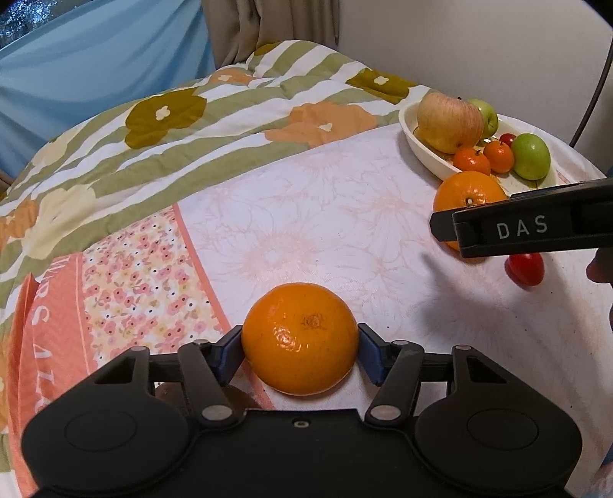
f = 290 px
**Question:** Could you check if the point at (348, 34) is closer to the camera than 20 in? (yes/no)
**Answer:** no

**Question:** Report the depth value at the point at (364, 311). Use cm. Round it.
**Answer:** 18 cm

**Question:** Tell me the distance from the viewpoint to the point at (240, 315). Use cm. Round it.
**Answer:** 18 cm

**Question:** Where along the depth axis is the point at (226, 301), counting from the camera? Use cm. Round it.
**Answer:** 18 cm

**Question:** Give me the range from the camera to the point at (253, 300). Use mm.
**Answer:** 183 mm

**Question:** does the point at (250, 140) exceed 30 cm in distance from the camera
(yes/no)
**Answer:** yes

